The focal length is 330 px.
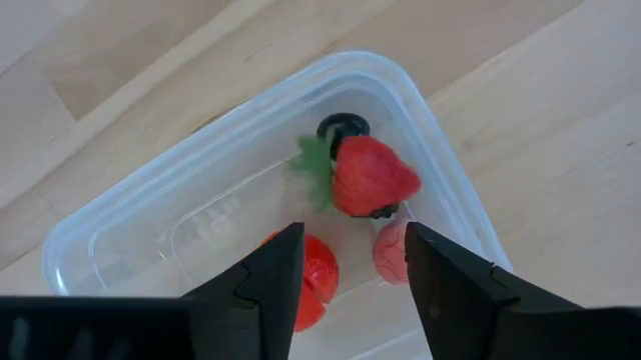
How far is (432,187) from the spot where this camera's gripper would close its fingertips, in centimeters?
7.6

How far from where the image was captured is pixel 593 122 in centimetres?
15.4

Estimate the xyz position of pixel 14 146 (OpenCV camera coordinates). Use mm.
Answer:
(-185, -22, 193)

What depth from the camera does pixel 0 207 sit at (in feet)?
0.652

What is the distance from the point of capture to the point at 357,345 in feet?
0.596

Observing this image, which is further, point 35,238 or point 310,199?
point 35,238

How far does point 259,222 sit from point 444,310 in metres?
0.124

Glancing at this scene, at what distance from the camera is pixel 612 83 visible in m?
0.151

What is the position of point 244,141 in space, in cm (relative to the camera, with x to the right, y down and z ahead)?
(-4.3, -2.3, 17.6)

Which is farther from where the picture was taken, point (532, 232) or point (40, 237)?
point (40, 237)

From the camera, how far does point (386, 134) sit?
0.548ft

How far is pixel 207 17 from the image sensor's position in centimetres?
17.1

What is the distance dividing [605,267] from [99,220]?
0.278 m

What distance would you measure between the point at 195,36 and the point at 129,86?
48 millimetres

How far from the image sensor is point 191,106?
0.583 feet

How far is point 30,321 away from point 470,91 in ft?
0.570

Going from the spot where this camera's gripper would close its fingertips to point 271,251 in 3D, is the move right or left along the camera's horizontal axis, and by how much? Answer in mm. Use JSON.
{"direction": "left", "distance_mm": 23}

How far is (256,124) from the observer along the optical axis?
0.174m

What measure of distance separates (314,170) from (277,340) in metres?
0.108

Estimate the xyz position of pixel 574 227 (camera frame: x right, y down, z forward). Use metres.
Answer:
(0.126, 0.022, 0.161)

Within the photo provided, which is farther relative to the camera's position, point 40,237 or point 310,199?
point 40,237

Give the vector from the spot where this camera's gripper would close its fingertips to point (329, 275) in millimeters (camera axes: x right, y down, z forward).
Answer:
(-8, 22, 34)

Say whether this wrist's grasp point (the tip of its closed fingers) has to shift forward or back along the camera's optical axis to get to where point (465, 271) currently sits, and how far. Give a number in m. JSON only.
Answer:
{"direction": "back", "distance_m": 0.040}

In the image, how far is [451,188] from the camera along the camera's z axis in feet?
0.545

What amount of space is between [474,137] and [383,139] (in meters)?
0.045
